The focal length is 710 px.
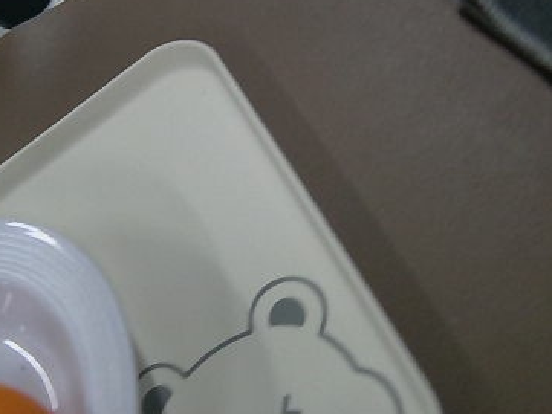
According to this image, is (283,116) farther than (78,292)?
Yes

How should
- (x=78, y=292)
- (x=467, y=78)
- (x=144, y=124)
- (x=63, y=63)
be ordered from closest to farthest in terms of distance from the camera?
(x=78, y=292) → (x=467, y=78) → (x=144, y=124) → (x=63, y=63)

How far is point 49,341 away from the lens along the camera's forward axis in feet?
0.989

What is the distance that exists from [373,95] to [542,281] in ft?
0.378

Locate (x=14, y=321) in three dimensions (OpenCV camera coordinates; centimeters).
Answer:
(-11.8, 5.2, 31.5)

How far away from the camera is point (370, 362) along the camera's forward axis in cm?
29.0

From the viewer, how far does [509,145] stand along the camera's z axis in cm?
30.5

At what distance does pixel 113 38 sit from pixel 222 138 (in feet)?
0.380

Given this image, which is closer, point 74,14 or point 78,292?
point 78,292

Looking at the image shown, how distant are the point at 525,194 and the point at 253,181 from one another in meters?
0.123

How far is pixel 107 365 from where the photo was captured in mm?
273

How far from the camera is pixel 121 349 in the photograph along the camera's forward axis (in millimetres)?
275

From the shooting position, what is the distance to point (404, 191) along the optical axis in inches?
12.41

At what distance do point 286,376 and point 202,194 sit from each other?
10.2cm

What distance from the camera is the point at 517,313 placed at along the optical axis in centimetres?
28.0

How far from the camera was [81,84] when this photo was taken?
416mm

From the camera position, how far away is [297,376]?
300 mm

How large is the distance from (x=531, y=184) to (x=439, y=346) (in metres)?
0.076

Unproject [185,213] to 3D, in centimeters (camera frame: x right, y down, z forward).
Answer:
(-4.5, 0.3, 35.3)

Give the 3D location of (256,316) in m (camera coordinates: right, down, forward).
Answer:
(-0.009, 0.049, 0.317)

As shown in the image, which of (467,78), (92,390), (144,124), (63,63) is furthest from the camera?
(63,63)

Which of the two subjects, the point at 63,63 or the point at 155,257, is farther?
the point at 63,63

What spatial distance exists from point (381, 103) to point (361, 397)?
0.444 ft
